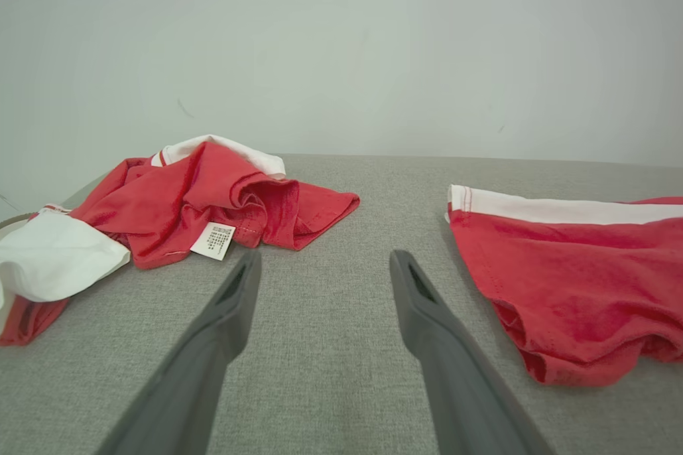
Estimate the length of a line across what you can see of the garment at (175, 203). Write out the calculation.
Real span ≈ 19.1 cm
Opposite edges: (72, 217), (316, 186)
Apparent span = √((316 − 72)² + (217 − 186)²) = 246 px
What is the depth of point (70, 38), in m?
0.492
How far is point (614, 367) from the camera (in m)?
0.147
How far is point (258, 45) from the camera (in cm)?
49.5
